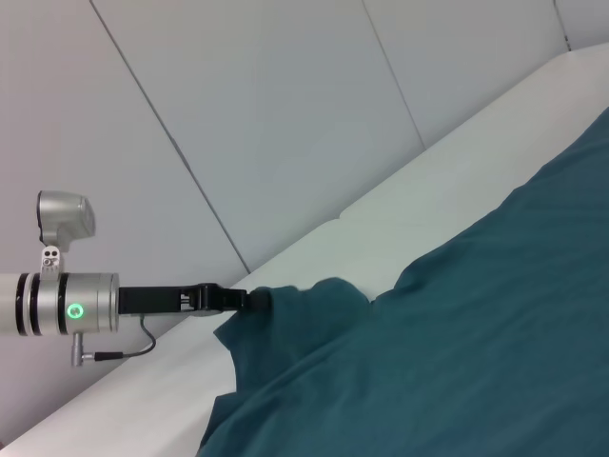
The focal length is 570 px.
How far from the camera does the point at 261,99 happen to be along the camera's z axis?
0.865m

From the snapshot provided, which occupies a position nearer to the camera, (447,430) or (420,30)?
(447,430)

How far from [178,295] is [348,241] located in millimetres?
290

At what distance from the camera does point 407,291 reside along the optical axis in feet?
1.850

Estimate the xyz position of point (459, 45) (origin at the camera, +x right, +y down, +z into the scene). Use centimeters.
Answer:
(26.0, -32.5, 101.5)

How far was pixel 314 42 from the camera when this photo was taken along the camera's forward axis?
891mm

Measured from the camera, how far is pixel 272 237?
906 millimetres

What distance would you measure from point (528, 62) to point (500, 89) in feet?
0.278

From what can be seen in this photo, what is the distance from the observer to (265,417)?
1.592ft

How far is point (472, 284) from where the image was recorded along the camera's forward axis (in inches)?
20.56

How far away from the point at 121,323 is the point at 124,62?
0.357 m

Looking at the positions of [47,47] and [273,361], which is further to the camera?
[47,47]

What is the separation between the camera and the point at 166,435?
56.1 centimetres

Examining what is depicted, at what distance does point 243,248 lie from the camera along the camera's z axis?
2.912 ft

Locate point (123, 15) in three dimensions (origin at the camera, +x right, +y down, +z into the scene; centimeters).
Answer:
(-24.4, -28.2, 76.1)

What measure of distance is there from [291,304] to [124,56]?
41.4cm

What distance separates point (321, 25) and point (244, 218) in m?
0.320

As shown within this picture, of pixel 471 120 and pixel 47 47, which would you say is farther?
pixel 471 120

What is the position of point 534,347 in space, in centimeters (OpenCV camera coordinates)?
(15.8, 8.2, 41.0)

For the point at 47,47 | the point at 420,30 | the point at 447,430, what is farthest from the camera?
the point at 420,30

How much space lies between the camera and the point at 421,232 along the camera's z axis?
0.699m

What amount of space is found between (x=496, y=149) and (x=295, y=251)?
32.4 cm

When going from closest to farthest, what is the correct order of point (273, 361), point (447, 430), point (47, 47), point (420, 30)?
point (447, 430) < point (273, 361) < point (47, 47) < point (420, 30)
